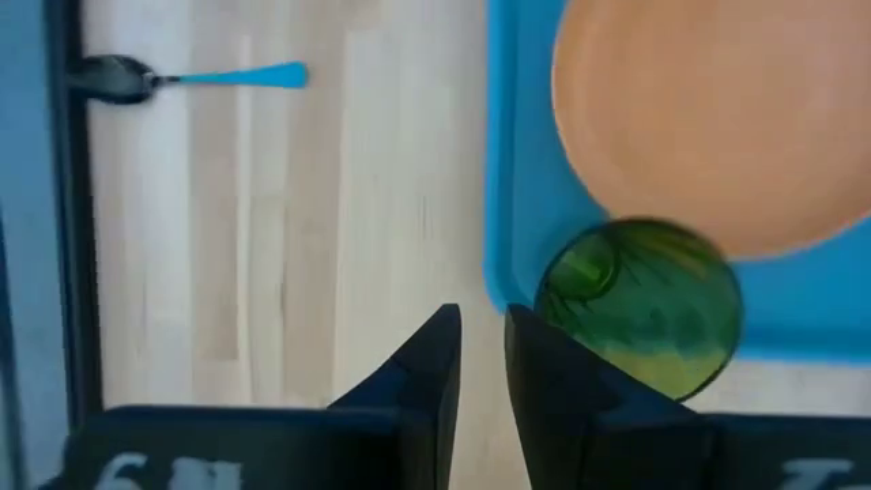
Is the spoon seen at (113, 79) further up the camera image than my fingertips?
Yes.

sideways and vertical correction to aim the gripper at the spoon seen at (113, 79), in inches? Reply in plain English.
11.6 inches to the left and 2.6 inches up in the gripper's frame.

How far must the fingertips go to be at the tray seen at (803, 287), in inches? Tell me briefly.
13.9 inches in a straight line.

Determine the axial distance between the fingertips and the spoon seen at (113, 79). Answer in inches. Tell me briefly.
12.2 inches ahead.

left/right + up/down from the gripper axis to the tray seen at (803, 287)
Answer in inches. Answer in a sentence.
The alignment correction needed for the tray seen at (803, 287) in the end effector's frame is 10.7 inches to the right and 3.4 inches down.

